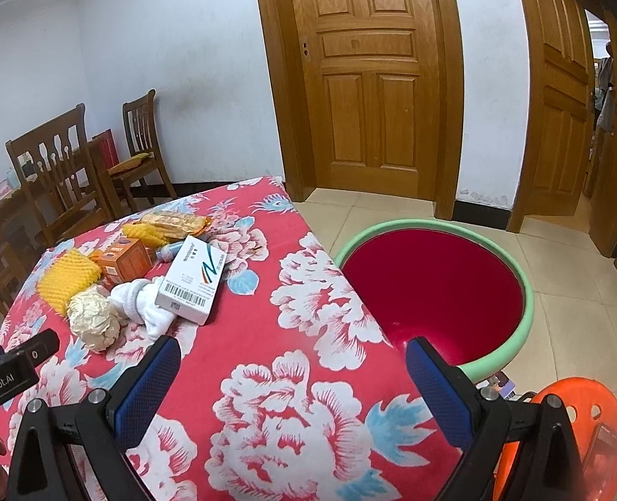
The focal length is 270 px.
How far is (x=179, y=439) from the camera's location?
0.135 meters

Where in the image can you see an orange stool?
(580, 418)

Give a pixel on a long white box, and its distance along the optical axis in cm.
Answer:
(193,286), 22.3 cm

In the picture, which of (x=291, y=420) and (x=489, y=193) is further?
(x=489, y=193)

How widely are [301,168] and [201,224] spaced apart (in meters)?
1.318

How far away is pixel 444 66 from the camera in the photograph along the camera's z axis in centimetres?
95.8

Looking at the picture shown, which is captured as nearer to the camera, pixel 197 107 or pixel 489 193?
pixel 489 193

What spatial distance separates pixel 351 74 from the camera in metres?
1.254

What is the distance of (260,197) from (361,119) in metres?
1.246

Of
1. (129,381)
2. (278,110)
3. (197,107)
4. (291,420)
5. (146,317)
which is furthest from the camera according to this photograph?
(197,107)

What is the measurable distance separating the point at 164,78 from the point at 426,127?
1727 millimetres

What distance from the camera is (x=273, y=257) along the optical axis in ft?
0.968

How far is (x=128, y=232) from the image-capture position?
11.02 inches

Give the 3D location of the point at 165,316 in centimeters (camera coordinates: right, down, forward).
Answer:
(-12.5, 5.7, 20.4)

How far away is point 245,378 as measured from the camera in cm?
17.7

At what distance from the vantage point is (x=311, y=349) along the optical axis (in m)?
0.196

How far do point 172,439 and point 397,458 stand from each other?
0.493ft

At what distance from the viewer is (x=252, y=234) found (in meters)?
0.339

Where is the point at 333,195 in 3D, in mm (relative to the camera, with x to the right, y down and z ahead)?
(160, -345, 1657)
